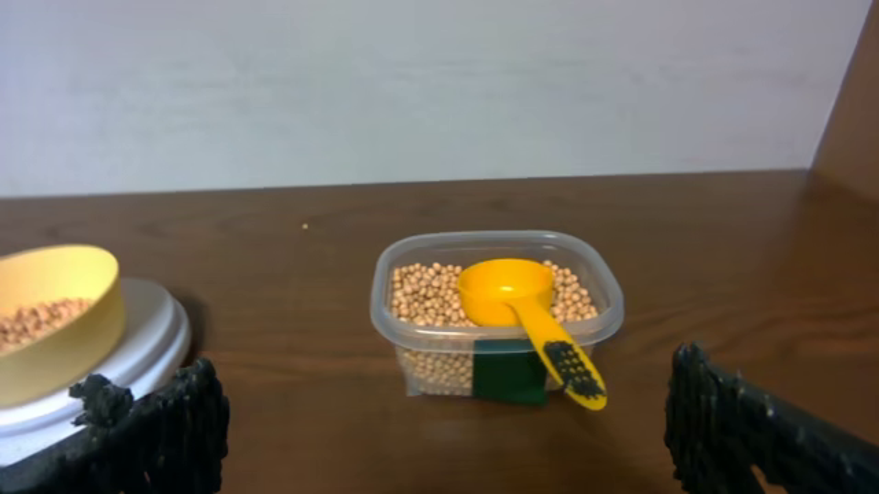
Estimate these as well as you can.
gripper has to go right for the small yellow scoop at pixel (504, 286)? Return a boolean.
true
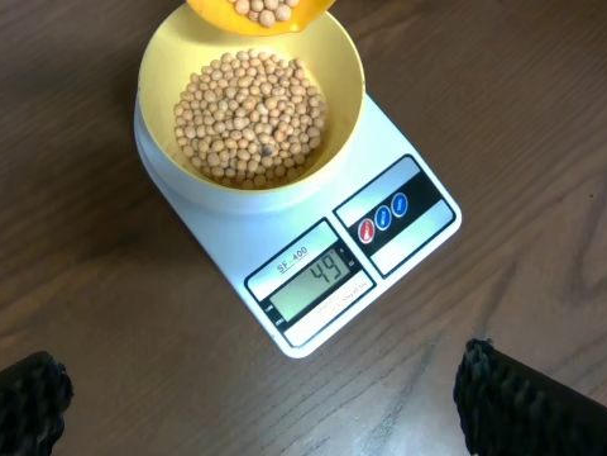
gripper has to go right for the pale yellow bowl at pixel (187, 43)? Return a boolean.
false
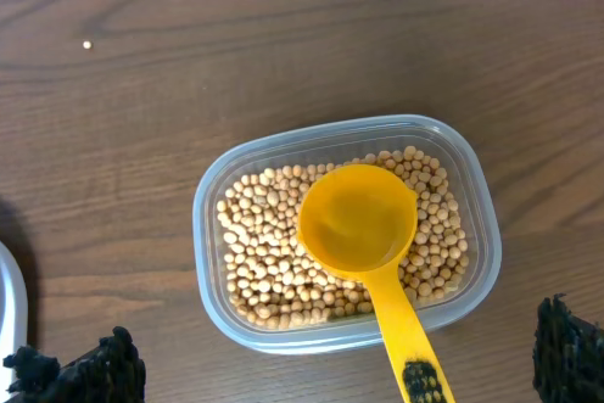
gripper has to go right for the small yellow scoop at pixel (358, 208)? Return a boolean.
true
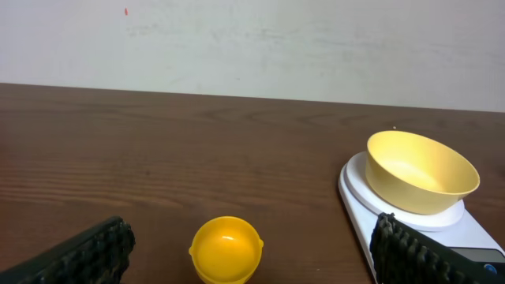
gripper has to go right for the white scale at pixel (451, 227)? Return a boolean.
true
